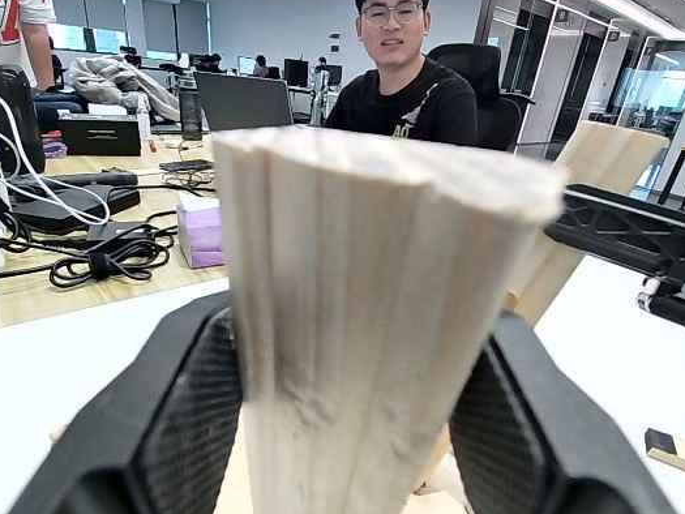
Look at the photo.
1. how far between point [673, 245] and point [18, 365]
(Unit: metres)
0.464 m
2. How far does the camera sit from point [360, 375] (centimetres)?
6.6 cm
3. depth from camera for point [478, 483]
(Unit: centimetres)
6.6 cm
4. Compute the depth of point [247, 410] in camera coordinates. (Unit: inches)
3.2 in
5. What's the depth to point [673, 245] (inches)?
6.6 in
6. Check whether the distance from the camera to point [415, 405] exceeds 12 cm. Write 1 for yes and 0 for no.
0
